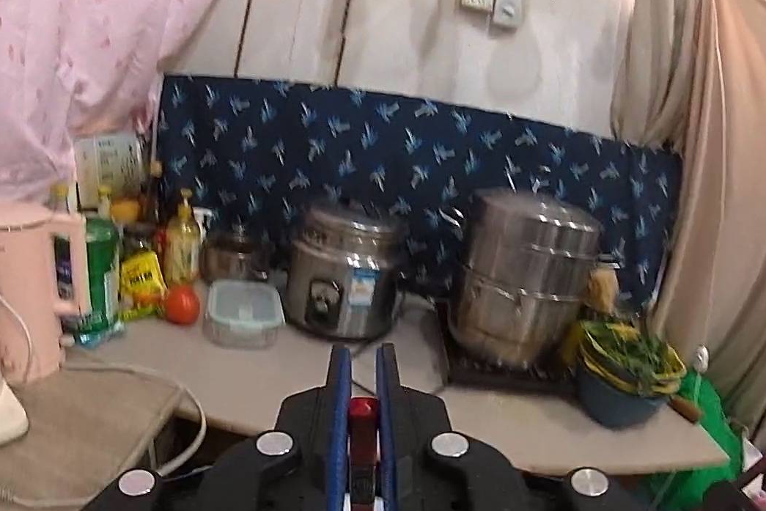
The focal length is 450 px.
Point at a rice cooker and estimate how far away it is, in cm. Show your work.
Pixel: (344, 280)
Edges: (289, 267), (397, 280)
Size in pixels = √((397 - 289)² + (280 - 267)²) = 109 px
Actual size ≈ 22.5 cm
Distance = focal length × actual size / size in pixels = 450 × 22.5 / 109 = 92.9 cm
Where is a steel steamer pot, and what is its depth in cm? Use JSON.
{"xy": [531, 273], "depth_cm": 77.5}
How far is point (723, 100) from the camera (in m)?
0.836
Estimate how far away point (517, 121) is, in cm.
106.1
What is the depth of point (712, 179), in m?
0.905
